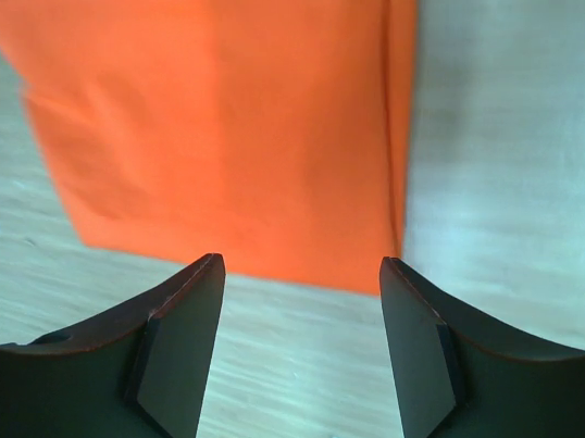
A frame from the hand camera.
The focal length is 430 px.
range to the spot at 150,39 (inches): 8
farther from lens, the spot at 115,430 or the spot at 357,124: spot at 357,124
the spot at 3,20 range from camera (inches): 9
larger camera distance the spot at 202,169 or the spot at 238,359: spot at 238,359
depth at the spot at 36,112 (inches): 10
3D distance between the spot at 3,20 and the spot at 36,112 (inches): 2
